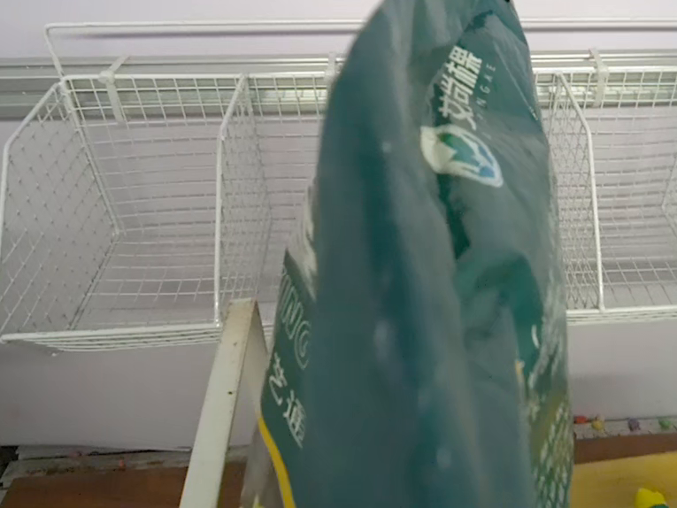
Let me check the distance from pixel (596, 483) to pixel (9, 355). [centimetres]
53.4 cm
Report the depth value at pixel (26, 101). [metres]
0.466 m
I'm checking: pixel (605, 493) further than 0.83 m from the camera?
no
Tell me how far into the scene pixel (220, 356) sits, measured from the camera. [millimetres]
253 mm
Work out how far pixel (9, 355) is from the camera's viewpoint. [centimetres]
63.7 cm
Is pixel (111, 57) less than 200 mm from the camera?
no
